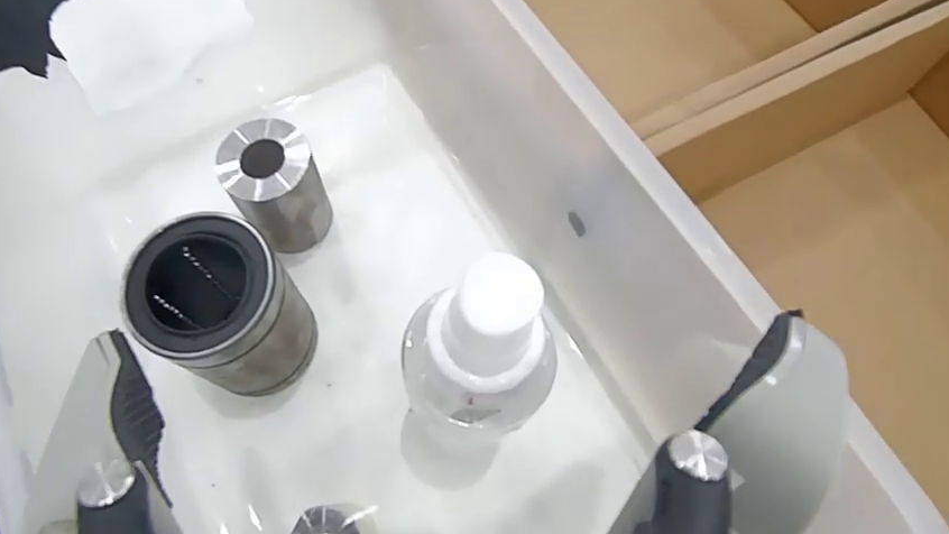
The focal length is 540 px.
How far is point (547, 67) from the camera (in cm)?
16.2
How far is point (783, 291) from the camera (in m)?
0.231
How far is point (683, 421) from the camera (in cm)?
18.8
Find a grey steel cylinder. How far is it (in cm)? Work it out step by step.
Location: (267, 168)
Opposite edges: (240, 126), (317, 242)
Span in the image = sqrt((317 - 240)^2 + (242 - 126)^2) = 139 px
True span ≈ 5.8 cm
Distance from the camera = focal length * true span / span in the image = 540 * 5.8 / 139 = 22.5 cm
